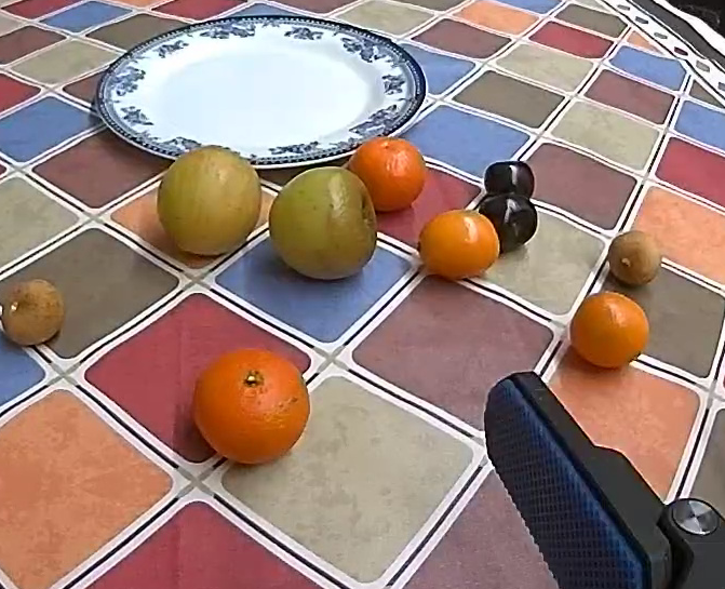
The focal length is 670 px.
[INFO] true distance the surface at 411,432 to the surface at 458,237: 9 cm.
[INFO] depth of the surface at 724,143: 43 cm.
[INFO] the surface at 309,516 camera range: 22 cm.
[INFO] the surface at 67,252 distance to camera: 30 cm.
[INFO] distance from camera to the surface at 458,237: 29 cm.
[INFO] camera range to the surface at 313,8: 55 cm.
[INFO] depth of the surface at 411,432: 25 cm.
